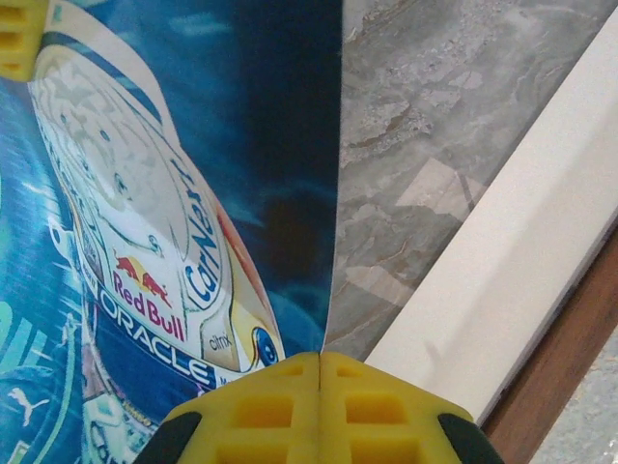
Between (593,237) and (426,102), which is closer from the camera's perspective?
(593,237)

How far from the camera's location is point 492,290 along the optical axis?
167mm

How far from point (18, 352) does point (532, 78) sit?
310 millimetres

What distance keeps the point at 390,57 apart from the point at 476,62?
1.85 inches

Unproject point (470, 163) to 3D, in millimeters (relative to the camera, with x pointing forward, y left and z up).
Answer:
(188, -78, 34)

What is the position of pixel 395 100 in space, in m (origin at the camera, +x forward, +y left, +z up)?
(0.208, -0.045, 0.073)

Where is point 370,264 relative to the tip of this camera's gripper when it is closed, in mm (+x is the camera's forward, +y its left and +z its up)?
(92, -26, 20)

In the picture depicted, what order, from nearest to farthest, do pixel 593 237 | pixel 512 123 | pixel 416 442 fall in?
pixel 416 442
pixel 593 237
pixel 512 123

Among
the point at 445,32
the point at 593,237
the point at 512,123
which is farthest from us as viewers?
the point at 445,32

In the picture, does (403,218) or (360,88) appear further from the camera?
(360,88)

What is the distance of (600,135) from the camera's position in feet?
0.580

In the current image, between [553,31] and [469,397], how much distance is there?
0.191m

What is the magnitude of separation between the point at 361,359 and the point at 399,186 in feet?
0.284

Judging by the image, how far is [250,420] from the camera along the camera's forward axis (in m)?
0.071

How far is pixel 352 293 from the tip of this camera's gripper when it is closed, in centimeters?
9.1

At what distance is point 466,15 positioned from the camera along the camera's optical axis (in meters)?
0.214

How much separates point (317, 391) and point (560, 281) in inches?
5.51

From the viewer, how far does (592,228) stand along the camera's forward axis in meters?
0.165

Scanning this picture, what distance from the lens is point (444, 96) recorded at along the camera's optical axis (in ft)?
0.663

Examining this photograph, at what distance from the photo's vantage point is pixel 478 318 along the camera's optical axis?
0.165m

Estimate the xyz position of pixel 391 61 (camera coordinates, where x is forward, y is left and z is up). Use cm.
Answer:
(21.6, -4.5, 9.8)

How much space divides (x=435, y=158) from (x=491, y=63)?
2.49 inches

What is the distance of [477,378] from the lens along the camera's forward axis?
0.517 ft

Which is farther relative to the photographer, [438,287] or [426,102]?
[426,102]

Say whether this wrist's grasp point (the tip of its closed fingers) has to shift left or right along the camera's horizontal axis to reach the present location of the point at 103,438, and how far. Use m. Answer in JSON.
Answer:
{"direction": "left", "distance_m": 0.103}

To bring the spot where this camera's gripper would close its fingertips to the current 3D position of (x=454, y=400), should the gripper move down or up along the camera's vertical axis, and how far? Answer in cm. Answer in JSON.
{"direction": "down", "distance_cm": 3.5}

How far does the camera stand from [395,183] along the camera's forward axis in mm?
194
